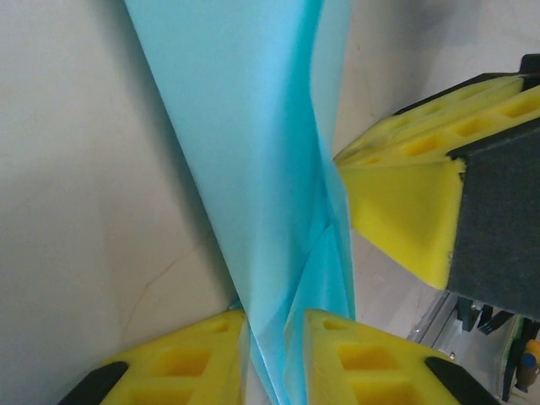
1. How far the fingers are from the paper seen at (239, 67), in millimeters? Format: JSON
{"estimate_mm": 68}
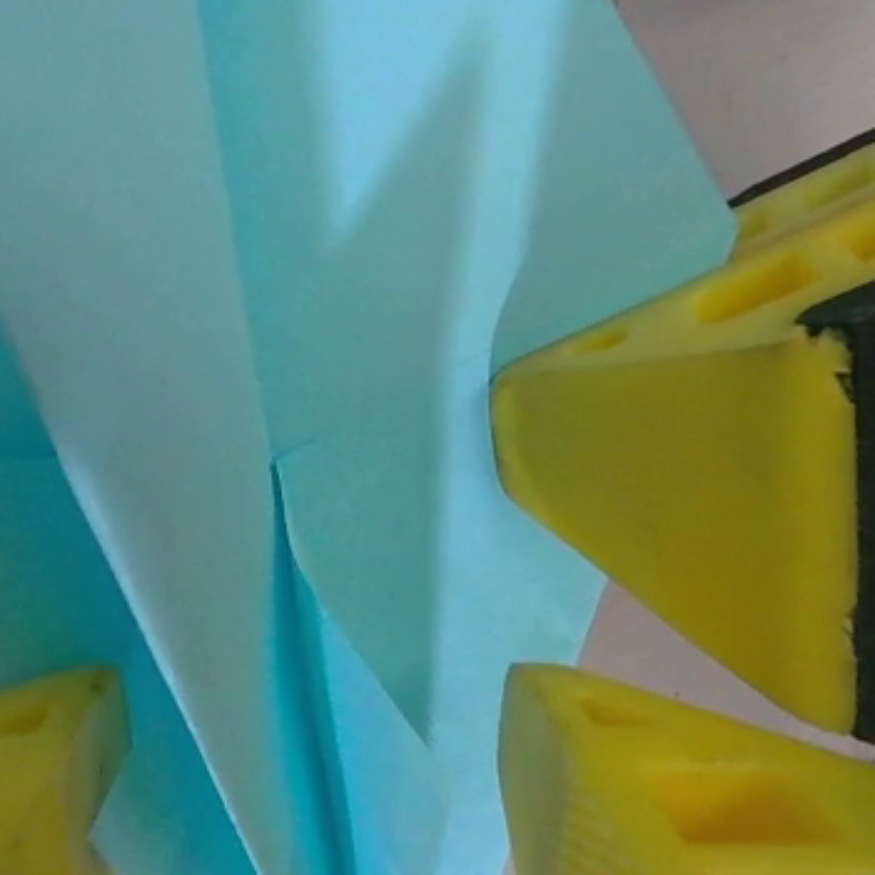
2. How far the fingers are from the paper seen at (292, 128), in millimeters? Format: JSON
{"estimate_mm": 56}
